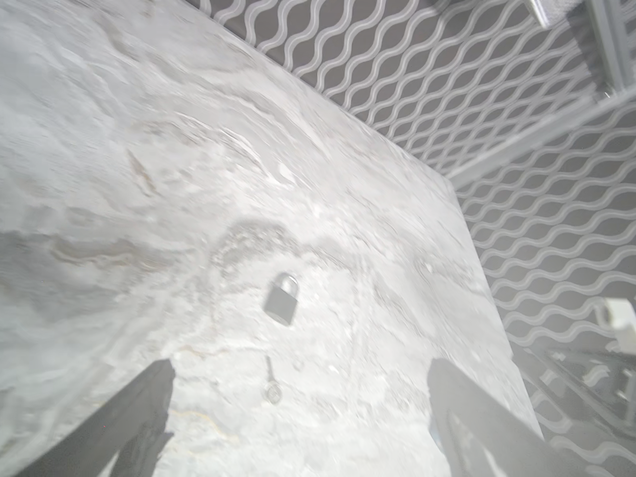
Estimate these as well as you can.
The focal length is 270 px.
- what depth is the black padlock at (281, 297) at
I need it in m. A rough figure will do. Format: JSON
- {"estimate_m": 0.29}
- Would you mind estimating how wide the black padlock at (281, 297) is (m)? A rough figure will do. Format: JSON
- {"estimate_m": 0.04}
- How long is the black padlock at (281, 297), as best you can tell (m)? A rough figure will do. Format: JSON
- {"estimate_m": 0.06}
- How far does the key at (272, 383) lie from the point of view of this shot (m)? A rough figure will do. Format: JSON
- {"estimate_m": 0.26}
